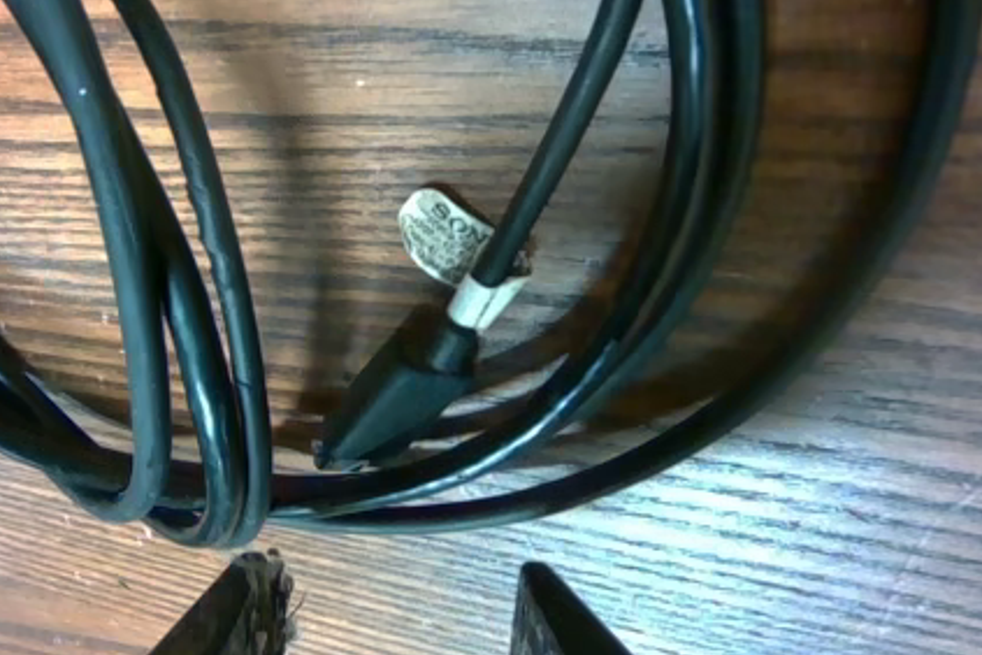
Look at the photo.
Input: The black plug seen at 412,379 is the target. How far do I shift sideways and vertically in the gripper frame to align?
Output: 1 mm right, 25 mm up
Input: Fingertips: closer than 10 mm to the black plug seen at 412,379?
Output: No
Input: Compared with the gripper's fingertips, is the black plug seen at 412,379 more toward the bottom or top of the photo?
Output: Top
